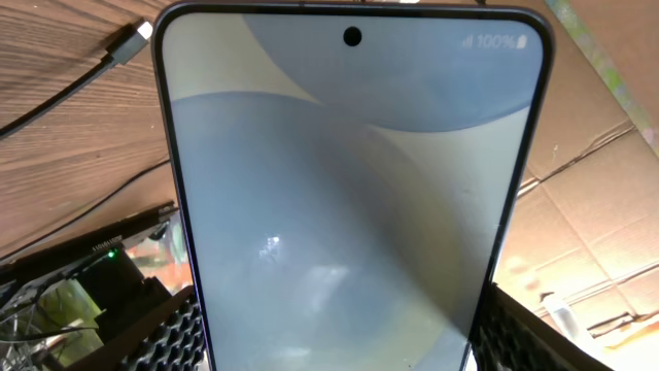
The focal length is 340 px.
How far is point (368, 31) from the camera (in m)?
0.059
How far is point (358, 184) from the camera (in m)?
0.072
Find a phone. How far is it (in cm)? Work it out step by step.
Position in the image: (350, 207)
Edge pixels: (176, 185), (516, 191)
Size in the image = √((516 − 176)² + (191 − 185)²) = 340 px
Actual size ≈ 7.4 cm
Depth = focal length × actual size / size in the image = 340 × 7.4 / 340 = 7.4 cm
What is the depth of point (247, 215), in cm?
7.5
